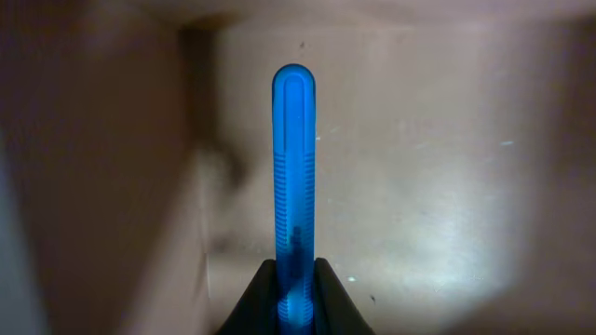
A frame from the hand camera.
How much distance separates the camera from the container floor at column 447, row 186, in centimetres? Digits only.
12.7
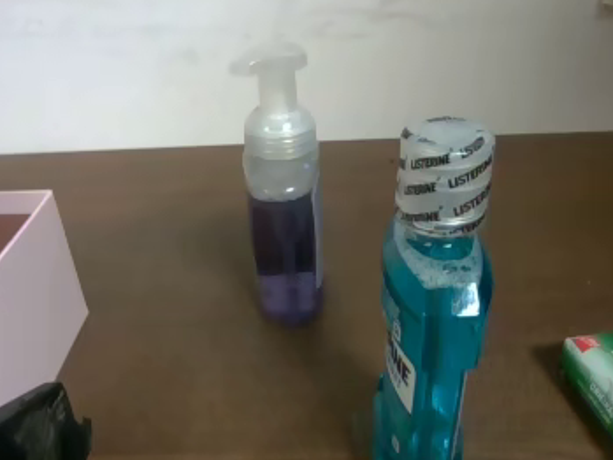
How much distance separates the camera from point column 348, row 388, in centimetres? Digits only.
32.2
